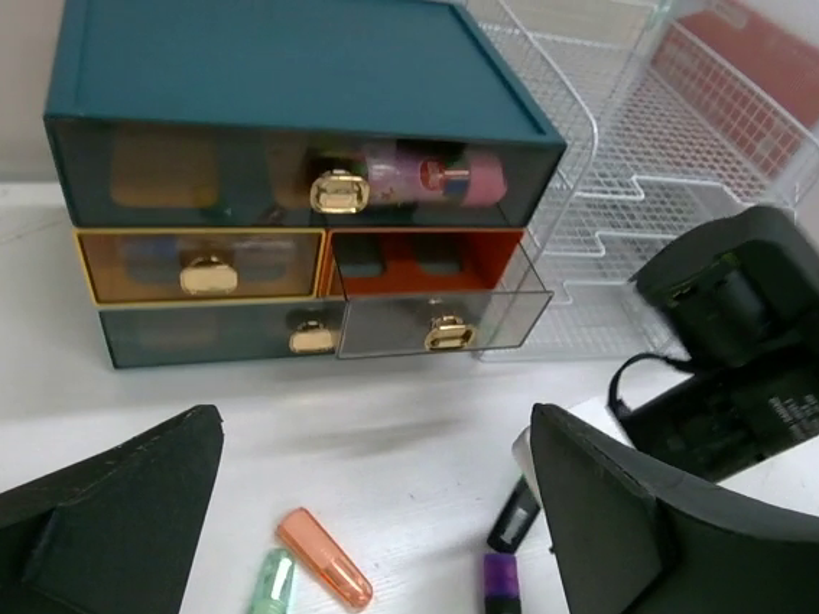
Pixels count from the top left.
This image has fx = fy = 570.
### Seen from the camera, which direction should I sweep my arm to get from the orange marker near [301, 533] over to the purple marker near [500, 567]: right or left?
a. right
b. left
a

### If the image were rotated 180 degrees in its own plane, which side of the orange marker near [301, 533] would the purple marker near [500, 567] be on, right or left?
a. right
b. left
b

